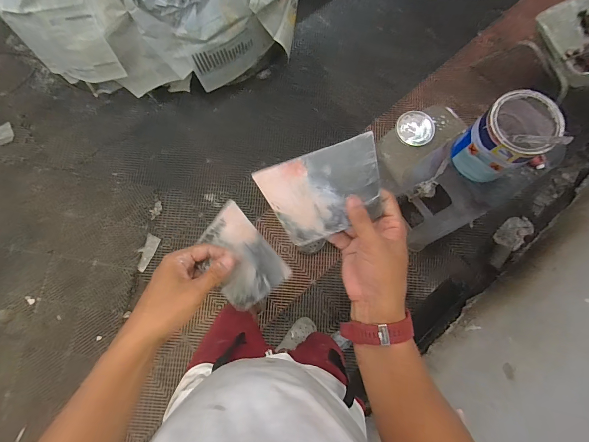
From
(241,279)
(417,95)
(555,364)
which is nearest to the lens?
(241,279)

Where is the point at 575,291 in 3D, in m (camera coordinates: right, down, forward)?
(0.920, 0.230, 1.009)

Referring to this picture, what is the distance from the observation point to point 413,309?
60.29 inches

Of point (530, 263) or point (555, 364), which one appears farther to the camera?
point (530, 263)

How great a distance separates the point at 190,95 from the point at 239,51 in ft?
1.35

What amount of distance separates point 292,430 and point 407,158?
1144 millimetres

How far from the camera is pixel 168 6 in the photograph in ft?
3.49

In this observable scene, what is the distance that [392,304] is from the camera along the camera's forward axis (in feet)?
1.10

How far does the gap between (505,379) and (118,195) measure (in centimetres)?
172.5

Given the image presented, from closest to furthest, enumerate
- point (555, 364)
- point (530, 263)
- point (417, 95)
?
point (555, 364) → point (530, 263) → point (417, 95)

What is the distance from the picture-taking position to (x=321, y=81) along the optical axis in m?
1.59

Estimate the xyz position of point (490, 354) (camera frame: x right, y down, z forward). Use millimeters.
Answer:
(697, 474, 1093)

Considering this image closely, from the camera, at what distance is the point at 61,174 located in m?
1.55

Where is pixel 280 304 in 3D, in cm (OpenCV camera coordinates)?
(-6.5, 39.0, 142.8)

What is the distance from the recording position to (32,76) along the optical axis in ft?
5.42

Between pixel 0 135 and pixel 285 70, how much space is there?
147.8 cm

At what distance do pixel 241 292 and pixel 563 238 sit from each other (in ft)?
4.70

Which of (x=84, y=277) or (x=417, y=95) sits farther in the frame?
(x=417, y=95)

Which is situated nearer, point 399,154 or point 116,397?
point 116,397

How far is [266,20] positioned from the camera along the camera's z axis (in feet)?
4.26

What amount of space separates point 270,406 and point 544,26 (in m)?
1.73

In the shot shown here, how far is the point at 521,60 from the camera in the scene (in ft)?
4.55

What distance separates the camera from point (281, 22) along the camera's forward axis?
54.69 inches
